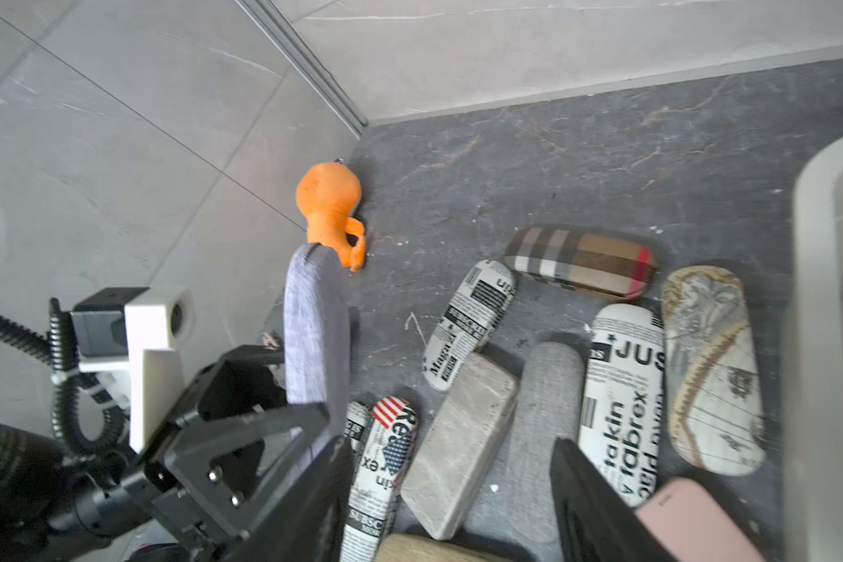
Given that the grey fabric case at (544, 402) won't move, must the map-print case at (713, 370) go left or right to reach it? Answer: Left
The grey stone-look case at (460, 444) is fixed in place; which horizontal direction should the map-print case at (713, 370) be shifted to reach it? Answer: Left
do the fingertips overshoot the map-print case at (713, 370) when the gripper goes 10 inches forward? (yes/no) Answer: Yes
